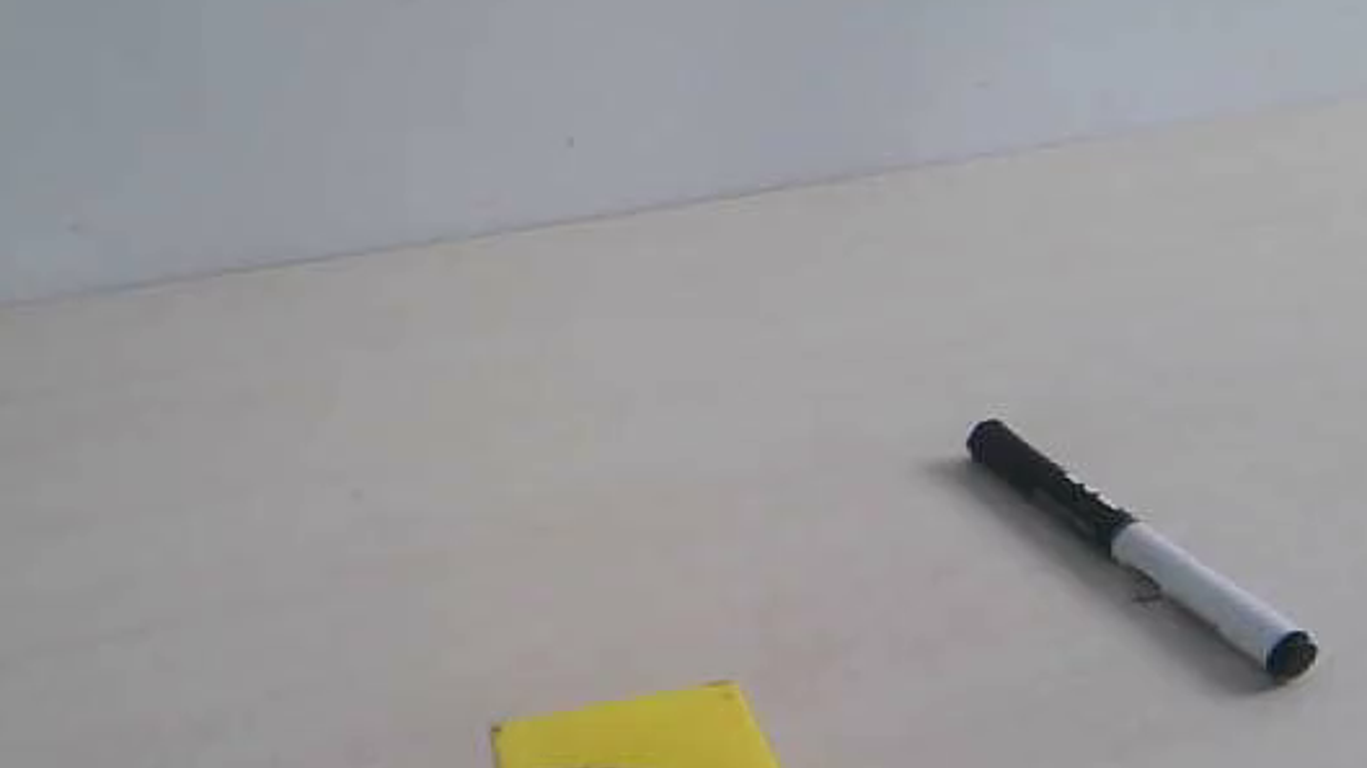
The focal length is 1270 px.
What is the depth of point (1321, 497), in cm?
45.8
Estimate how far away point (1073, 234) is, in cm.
66.1
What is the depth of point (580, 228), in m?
0.697
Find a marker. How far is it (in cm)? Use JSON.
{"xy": [1205, 593], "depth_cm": 40.0}
